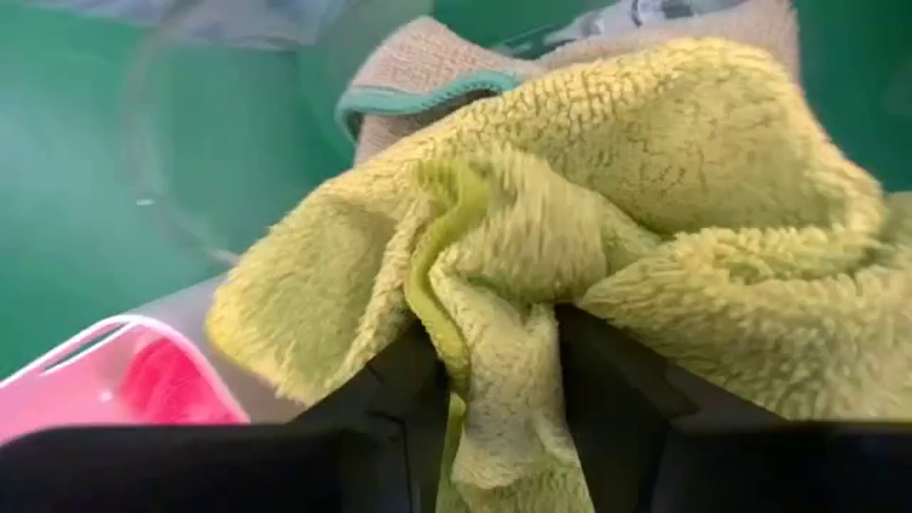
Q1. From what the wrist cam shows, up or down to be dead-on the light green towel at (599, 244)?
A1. up

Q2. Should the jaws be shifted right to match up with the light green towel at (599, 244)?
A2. Yes.

